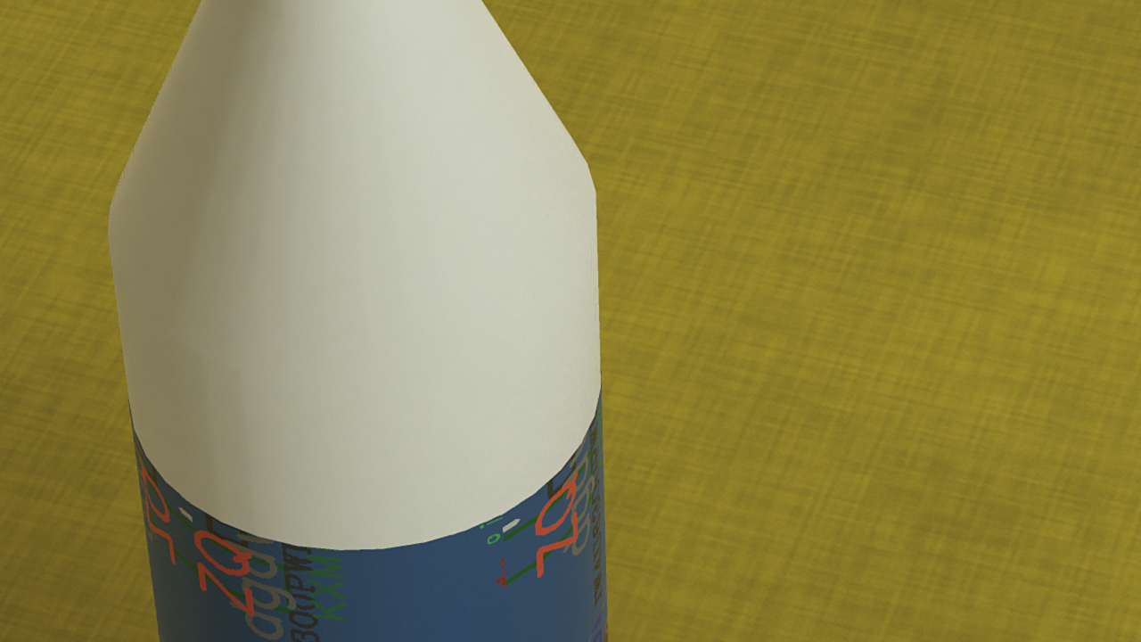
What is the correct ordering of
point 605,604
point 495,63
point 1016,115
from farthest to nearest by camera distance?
point 1016,115 > point 605,604 > point 495,63

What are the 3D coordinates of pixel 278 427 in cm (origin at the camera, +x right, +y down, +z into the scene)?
(-4.4, 1.6, 66.3)

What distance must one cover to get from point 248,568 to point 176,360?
0.041 meters

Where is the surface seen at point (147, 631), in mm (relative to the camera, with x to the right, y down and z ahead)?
(-84, 62, 872)

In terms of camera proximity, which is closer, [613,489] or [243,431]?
[243,431]

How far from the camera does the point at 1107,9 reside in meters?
1.007

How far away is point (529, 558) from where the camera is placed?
696mm

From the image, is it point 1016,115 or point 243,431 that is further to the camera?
point 1016,115

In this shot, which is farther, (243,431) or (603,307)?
(603,307)

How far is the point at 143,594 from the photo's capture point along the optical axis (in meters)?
0.880

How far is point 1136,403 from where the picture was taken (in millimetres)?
913

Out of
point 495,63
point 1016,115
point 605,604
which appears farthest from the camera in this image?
point 1016,115

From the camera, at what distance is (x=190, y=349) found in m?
0.662

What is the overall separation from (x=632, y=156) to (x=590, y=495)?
0.896 ft

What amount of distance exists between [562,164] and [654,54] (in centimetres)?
32.9

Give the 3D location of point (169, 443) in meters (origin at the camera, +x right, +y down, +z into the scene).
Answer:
(-0.062, 0.019, 0.683)

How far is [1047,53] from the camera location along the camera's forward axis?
0.995 m

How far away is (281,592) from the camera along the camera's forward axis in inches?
27.14

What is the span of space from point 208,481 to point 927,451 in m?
0.258

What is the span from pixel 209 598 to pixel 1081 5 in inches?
14.64

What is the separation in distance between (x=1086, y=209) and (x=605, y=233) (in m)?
0.105

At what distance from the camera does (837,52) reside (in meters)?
0.998

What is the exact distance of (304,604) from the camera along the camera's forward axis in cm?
69.0
